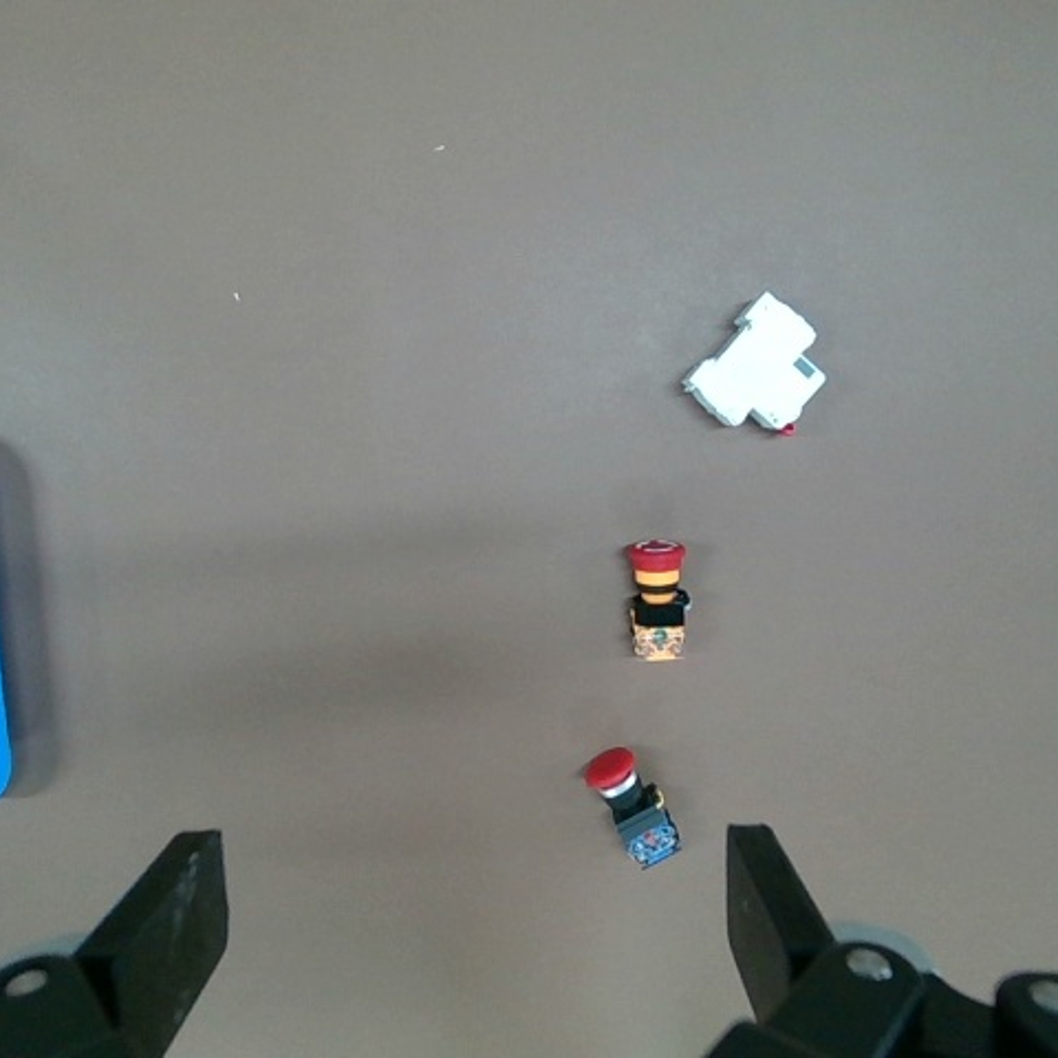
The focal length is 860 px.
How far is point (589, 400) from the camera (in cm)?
57.7
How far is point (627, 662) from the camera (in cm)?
60.1
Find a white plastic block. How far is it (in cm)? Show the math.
Pixel: (759, 375)
Edges: (722, 420), (807, 324)
Size in the image = √((807 - 722)² + (420 - 324)²) = 128 px
Real size ≈ 8.0 cm
Distance = focal length · real size / size in the image = 860 · 8.0 / 128 = 53.8 cm
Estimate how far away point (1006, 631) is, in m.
0.592
